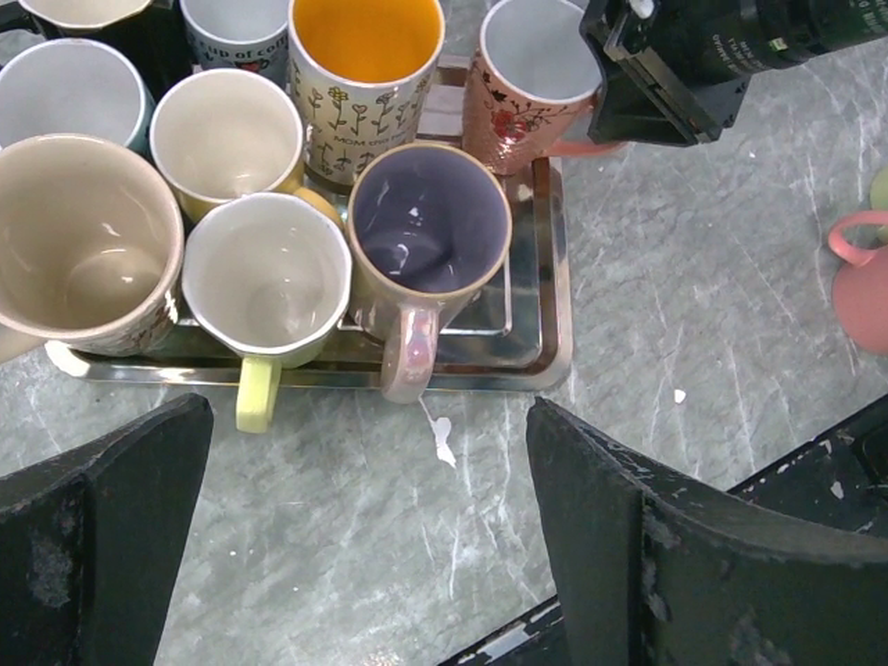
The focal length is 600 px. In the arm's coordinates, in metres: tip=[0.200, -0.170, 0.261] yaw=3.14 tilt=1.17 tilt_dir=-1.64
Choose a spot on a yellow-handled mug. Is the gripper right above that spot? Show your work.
Yellow-handled mug: pixel (268, 260)
Spot straight below the gripper: (325, 468)
Offset right in the image ≈ -0.040 m
Offset up in the image ≈ 0.118 m
Image right, in the arm's axes = (cos(yaw), sin(yaw)) = (cos(3.14), sin(3.14)) = (-1.000, 0.002)
Image up, in the arm's axes = (-sin(yaw), cos(yaw)) = (-0.002, -1.000)
Move = offset right · image right + offset up · image up = -0.040 · (-1.000, 0.002) + 0.118 · (-0.002, -1.000) = (0.040, -0.118) m
Target = tip + move = (0.200, -0.170) + (0.040, -0.118) = (0.240, -0.288) m
Length of the move = √(0.040² + (-0.118)²) = 0.125 m
Lined up (within 0.02 m)? 0.125 ≥ 0.02, so no
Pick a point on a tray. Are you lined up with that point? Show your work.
Tray: pixel (504, 346)
Spot straight below the gripper: (325, 468)
Offset right in the image ≈ 0.122 m
Offset up in the image ≈ 0.085 m
Image right, in the arm's axes = (cos(yaw), sin(yaw)) = (cos(3.14), sin(3.14)) = (-1.000, 0.002)
Image up, in the arm's axes = (-sin(yaw), cos(yaw)) = (-0.002, -1.000)
Move = offset right · image right + offset up · image up = 0.122 · (-1.000, 0.002) + 0.085 · (-0.002, -1.000) = (-0.122, -0.085) m
Target = tip + move = (0.200, -0.170) + (-0.122, -0.085) = (0.078, -0.255) m
Length of the move = √((-0.122)² + (-0.085)²) = 0.149 m
Lined up (within 0.02 m)? 0.149 ≥ 0.02, so no
